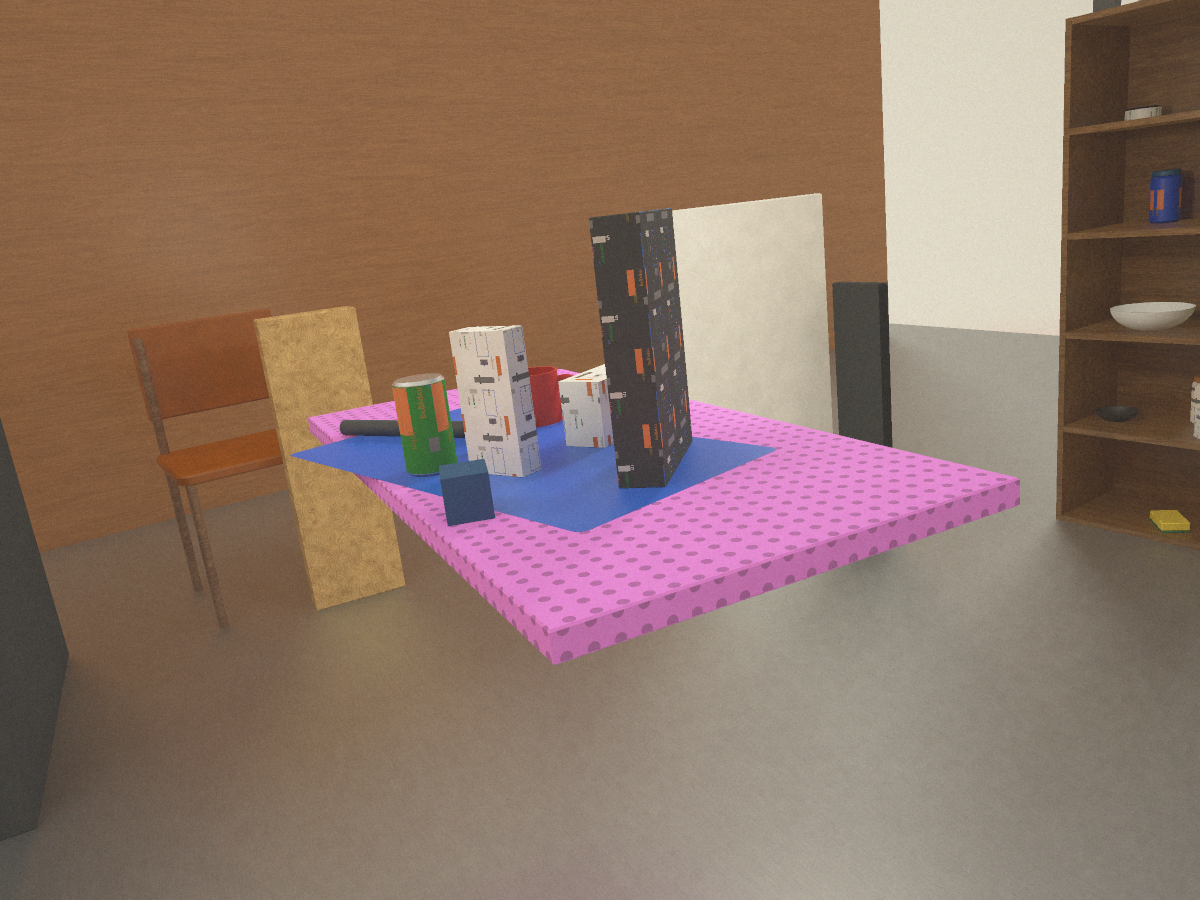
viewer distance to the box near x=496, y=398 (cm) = 106.4
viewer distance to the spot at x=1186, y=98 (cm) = 238.4
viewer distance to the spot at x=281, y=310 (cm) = 385.4
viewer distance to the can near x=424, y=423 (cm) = 110.8
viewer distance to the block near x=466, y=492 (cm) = 92.5
